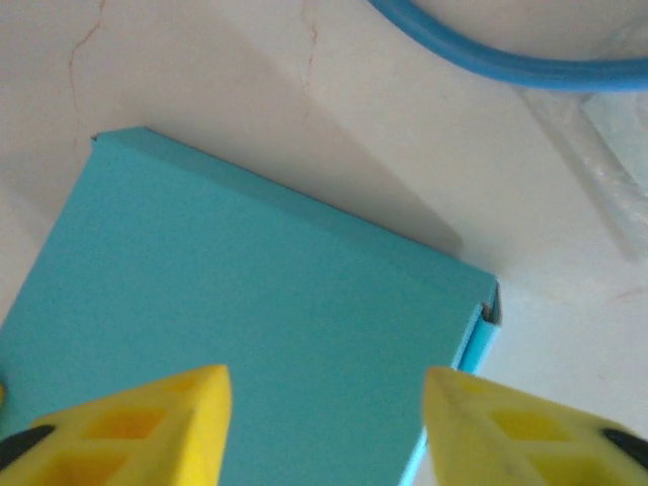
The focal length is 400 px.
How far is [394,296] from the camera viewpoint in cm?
14.2

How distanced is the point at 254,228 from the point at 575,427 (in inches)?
4.85

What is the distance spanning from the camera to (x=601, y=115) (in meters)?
0.121

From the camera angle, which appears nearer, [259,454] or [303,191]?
[259,454]

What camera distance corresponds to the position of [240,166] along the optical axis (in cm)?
19.7

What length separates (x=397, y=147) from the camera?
0.156m

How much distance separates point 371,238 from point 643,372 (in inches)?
4.44

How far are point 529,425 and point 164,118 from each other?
20.5 centimetres

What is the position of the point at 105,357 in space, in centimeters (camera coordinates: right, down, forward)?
(-9.6, 5.1, 17.5)

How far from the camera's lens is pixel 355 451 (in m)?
0.144

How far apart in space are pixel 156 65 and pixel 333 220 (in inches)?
4.75

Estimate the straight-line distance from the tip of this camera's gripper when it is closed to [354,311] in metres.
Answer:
0.053

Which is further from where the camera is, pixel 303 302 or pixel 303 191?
pixel 303 191

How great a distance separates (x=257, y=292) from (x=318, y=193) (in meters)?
0.054

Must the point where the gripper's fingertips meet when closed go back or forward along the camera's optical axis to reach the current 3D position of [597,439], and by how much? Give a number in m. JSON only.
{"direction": "back", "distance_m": 0.033}

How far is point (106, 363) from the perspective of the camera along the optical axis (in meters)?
0.175

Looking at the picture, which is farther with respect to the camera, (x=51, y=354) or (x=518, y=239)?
(x=51, y=354)

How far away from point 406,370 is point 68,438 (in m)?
0.104

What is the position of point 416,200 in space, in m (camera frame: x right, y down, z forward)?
(0.038, -0.017, 0.161)

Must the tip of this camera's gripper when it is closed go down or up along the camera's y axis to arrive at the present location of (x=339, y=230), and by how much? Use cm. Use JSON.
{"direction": "up", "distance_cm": 3.9}

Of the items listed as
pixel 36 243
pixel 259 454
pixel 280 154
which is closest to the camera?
pixel 259 454

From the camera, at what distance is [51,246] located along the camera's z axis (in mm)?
188

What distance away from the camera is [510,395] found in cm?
7.6

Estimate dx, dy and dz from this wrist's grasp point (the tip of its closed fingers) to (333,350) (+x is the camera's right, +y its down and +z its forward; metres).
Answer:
(0.003, 0.006, 0.052)

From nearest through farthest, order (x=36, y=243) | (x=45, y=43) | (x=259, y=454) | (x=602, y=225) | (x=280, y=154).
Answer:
(x=602, y=225) → (x=259, y=454) → (x=280, y=154) → (x=45, y=43) → (x=36, y=243)

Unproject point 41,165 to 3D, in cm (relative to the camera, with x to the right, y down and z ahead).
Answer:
(-19.9, -5.5, 27.9)

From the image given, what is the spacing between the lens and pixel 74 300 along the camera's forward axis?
0.594ft
